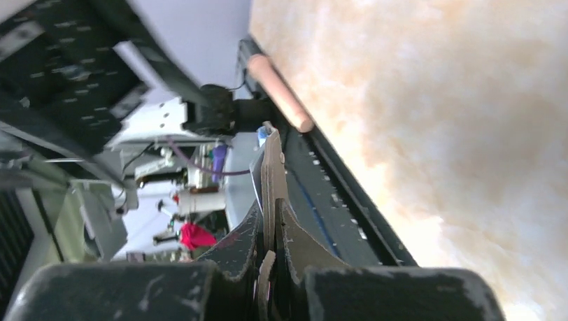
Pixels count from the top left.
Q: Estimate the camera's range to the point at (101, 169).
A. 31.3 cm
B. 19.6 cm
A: B
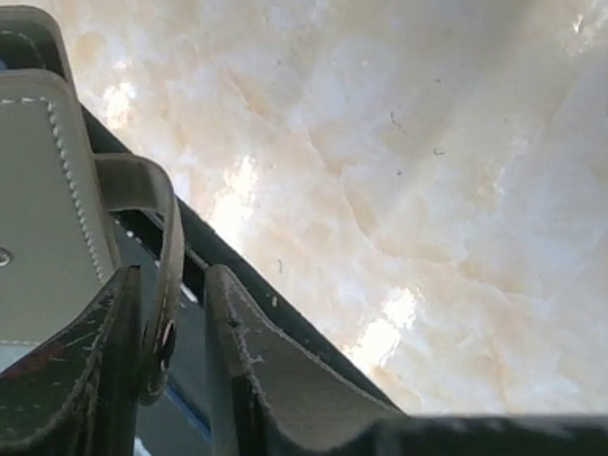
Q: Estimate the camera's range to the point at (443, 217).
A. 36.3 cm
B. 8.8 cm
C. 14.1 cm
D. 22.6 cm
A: D
